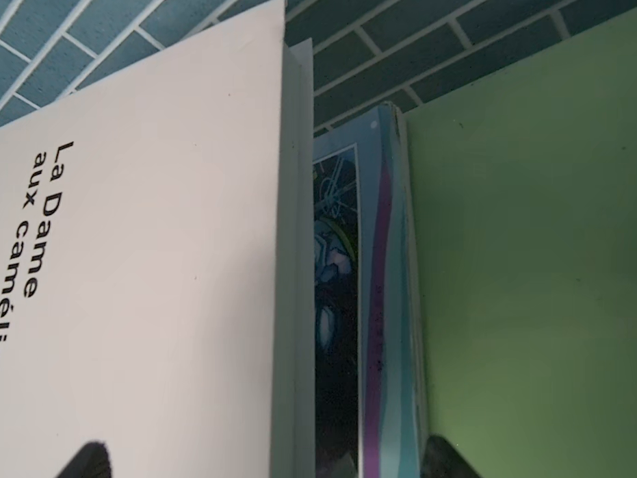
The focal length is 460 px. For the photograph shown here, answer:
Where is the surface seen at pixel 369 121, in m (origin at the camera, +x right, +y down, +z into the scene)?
(0.023, -0.052, 0.218)

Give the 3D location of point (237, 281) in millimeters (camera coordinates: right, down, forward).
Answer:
(-24, 11, 132)

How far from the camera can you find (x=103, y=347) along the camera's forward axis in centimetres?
15.2

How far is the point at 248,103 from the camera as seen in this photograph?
152mm

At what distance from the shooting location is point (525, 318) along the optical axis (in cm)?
16.0

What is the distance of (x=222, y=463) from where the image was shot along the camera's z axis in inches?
4.57

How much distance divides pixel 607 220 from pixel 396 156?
0.078 meters

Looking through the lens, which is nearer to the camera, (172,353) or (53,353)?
(172,353)

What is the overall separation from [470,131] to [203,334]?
13.3cm

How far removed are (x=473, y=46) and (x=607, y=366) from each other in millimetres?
328

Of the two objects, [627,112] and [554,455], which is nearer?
[554,455]

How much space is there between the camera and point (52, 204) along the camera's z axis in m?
0.195

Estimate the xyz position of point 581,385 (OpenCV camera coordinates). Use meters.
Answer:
(0.072, 0.037, 0.145)

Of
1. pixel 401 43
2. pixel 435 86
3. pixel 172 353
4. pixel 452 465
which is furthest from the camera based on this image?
pixel 435 86

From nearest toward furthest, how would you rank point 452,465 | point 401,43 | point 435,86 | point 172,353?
point 452,465
point 172,353
point 401,43
point 435,86

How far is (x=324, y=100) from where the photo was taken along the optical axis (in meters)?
0.469

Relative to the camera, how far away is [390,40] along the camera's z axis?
403 mm

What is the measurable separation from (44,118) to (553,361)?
239 millimetres

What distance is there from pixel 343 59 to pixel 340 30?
32 mm

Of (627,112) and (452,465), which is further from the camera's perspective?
(627,112)

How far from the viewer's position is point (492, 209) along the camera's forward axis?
18.0 cm

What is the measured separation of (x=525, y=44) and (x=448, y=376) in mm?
336

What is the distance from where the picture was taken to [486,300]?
16.9 cm
